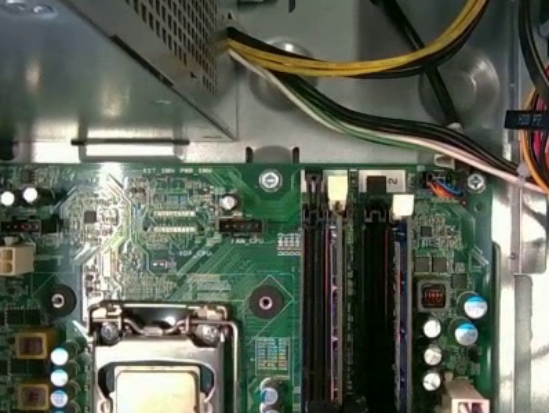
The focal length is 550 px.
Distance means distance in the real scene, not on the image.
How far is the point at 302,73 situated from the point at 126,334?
0.108 m

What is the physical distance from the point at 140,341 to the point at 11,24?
0.138 meters

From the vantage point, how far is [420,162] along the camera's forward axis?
0.193 metres

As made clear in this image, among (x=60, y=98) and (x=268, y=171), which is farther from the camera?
(x=268, y=171)

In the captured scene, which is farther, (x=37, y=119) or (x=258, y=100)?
(x=258, y=100)

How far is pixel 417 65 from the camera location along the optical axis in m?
0.168

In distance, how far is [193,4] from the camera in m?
0.135

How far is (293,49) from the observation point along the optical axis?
0.672ft

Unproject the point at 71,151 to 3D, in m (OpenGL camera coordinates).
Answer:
(-0.074, 0.020, -0.205)

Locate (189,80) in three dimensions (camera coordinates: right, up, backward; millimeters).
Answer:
(-20, 30, -130)

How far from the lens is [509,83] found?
0.645 ft

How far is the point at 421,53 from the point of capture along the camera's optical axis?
0.539 ft

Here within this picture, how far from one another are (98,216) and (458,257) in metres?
0.129

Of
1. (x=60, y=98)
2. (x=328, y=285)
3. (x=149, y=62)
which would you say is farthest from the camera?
(x=328, y=285)

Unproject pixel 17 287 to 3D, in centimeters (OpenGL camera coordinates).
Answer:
(-9.2, -2.9, -20.2)

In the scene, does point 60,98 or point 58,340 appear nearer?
point 60,98

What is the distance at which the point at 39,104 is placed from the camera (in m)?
0.136

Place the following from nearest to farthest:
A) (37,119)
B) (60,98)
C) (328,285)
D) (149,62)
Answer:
(149,62) → (60,98) → (37,119) → (328,285)

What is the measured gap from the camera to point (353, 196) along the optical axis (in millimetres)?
187

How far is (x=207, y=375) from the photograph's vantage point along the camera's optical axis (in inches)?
7.56

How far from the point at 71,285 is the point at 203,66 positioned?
0.101 meters

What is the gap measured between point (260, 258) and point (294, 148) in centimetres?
4.3
